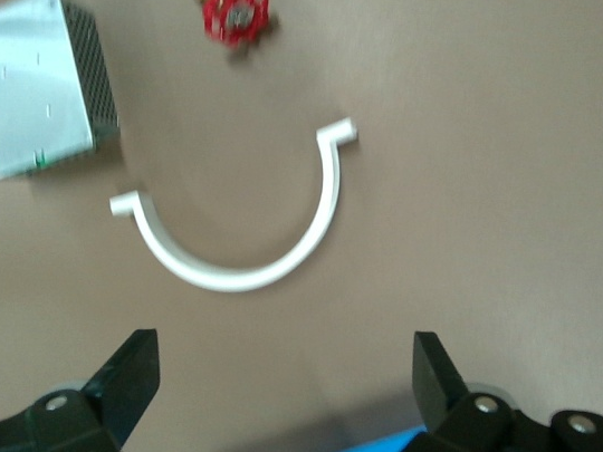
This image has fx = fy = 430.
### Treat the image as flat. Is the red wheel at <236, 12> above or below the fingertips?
above

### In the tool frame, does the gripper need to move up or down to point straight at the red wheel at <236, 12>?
up

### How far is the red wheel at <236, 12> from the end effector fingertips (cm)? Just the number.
23.8

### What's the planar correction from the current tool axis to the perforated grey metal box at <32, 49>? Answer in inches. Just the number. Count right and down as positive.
(-8.2, -6.2)

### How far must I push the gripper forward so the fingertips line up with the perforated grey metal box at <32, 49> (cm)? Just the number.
18.6

